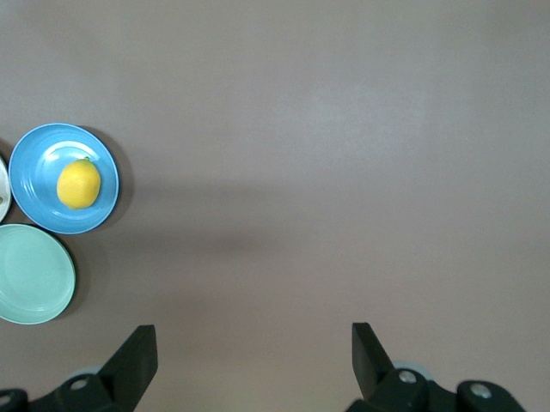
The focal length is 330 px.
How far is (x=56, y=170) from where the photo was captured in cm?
61.3

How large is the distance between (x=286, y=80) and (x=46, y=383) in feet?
2.604

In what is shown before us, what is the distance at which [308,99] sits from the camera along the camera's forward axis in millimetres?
577

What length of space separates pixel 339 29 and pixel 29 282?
2.448 ft

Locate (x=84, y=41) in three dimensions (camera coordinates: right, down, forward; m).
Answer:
(-0.337, -0.291, 0.577)

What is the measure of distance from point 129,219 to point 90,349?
29.8 cm

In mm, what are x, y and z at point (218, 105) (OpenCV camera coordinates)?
(-103, -181, 586)

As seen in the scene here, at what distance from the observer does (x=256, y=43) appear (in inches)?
22.23

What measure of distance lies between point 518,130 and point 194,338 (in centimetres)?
71.3

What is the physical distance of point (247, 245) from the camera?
2.062 ft

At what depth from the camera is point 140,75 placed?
0.583 metres

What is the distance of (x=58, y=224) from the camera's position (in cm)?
61.5

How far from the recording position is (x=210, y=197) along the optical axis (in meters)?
0.616

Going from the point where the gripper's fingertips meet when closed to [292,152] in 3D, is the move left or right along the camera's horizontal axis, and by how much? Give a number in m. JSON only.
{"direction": "right", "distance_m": 0.038}

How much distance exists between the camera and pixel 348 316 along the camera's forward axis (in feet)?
2.112

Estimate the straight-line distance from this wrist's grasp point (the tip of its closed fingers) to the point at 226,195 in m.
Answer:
0.464

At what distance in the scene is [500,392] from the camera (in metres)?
0.094

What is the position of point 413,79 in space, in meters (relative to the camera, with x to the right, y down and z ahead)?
(0.233, -0.218, 0.563)

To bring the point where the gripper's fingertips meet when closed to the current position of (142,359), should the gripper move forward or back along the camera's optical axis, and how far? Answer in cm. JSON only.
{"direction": "back", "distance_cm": 3.1}

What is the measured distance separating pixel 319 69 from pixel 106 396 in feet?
1.860

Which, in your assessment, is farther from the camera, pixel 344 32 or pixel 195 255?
pixel 195 255

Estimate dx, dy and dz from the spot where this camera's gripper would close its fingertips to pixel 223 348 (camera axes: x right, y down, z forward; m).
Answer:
(-0.097, 0.225, 0.505)

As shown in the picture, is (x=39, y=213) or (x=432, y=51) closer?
(x=432, y=51)

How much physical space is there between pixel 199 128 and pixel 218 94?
0.068 m

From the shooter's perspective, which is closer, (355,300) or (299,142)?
(299,142)
